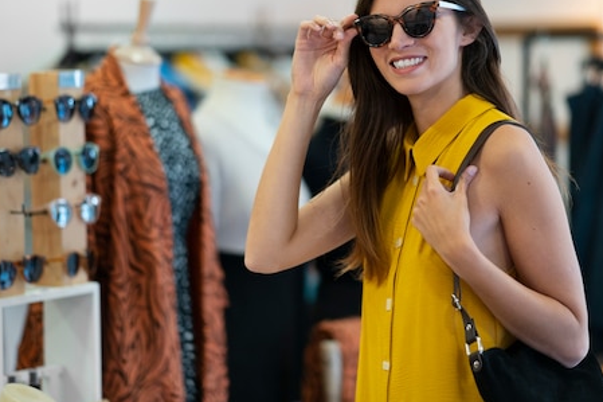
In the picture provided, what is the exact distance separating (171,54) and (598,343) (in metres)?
2.08

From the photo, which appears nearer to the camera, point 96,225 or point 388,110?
point 388,110

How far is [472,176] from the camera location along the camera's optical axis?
184cm

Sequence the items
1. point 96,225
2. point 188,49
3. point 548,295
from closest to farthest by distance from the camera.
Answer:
point 548,295 → point 96,225 → point 188,49

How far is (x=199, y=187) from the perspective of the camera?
337 cm

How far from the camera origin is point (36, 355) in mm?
2974

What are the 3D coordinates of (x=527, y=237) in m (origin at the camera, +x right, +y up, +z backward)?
(0.35, -0.06, -1.80)

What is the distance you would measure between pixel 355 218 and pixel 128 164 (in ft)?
3.93

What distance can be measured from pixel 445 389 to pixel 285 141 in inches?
20.6

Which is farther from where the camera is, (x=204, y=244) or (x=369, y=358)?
(x=204, y=244)

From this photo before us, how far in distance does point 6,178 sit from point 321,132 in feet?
6.14

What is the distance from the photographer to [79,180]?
2716mm

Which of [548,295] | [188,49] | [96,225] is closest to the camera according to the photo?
[548,295]

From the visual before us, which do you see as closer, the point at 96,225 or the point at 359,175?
the point at 359,175

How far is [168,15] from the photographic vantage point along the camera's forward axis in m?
5.14

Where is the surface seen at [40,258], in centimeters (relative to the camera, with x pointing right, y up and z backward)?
(-58, -13, -262)

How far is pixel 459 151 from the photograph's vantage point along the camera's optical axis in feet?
6.17

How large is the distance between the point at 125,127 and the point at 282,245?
1138 millimetres

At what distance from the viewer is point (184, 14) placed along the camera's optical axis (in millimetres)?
5208

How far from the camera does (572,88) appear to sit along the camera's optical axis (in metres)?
6.12

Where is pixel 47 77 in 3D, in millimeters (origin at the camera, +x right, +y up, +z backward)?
(-576, 280, -2659)

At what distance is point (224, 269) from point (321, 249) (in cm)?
170

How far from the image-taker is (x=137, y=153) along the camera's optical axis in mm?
3113
